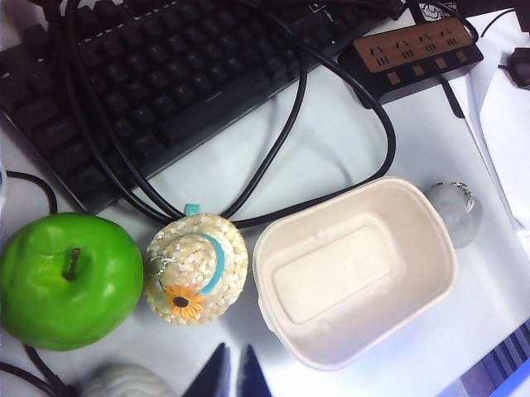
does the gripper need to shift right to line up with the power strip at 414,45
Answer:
yep
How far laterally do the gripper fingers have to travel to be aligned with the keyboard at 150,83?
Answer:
From here, 8.8 centimeters left.
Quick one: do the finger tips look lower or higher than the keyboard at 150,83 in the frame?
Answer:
The finger tips are lower in the frame.
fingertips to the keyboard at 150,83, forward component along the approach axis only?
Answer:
23.6 centimeters in the pointing direction.
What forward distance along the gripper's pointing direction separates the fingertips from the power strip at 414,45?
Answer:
Approx. 41.2 centimeters.
